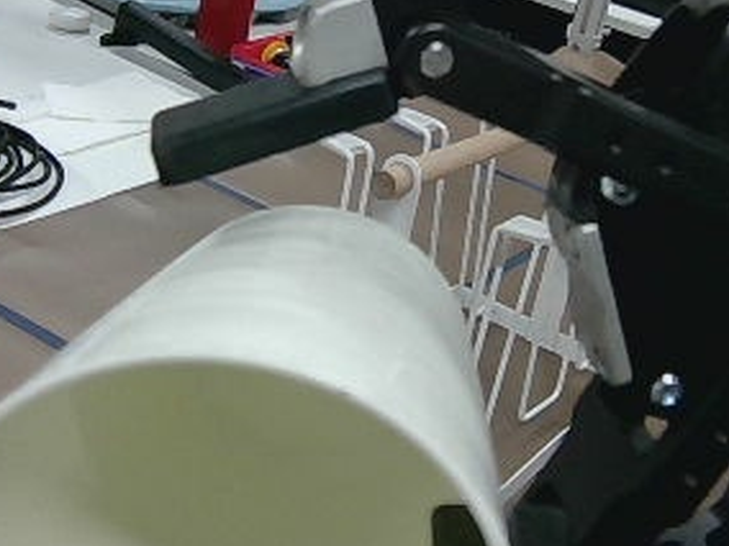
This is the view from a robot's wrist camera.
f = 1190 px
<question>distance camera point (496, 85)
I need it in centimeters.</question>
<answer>17.7</answer>
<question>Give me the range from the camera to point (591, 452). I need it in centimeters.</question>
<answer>21.9</answer>
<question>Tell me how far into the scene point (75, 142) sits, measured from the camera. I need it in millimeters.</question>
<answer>1102</answer>
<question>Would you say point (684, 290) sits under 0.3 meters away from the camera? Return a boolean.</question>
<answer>true</answer>
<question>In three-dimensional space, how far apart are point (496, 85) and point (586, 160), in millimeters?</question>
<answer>19</answer>
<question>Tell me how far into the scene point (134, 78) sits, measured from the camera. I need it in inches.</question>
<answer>50.5</answer>
